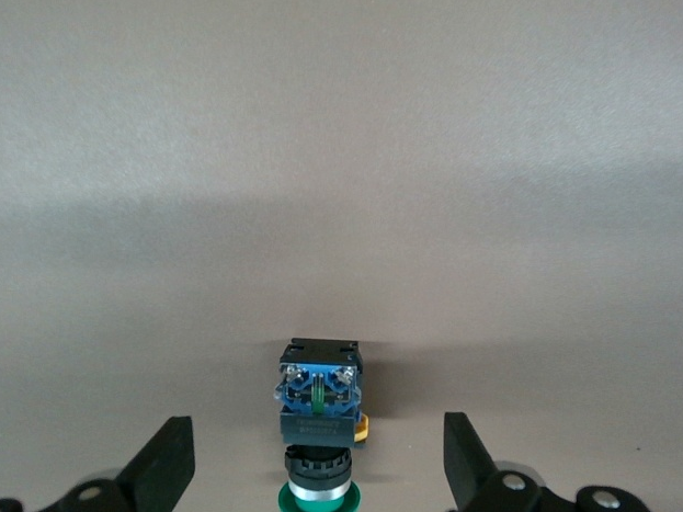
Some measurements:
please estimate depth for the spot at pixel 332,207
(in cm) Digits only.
19.0
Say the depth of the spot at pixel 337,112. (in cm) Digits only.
18.2
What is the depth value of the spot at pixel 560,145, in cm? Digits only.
17.8
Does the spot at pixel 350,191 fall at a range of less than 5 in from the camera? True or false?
false
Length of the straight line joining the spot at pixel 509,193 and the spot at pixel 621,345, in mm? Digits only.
90
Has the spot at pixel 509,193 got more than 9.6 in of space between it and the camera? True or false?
false
